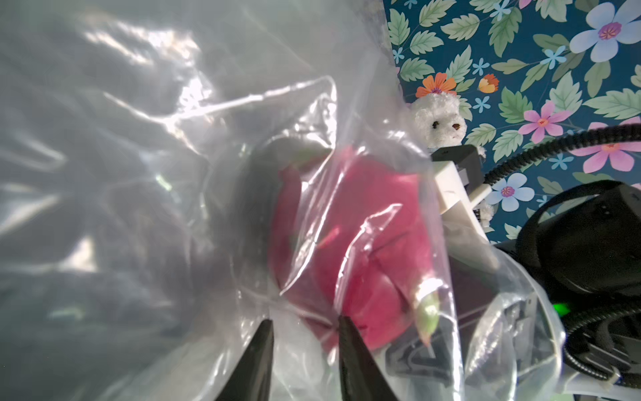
Query: is it lined up with the plastic bag located at (504, 306) within 50 mm or not
A. No B. Yes
Result: A. No
Query: how far till the fingertips are even with the plastic bag located at (504, 306)
No need to be exact.
Result: 20 mm.
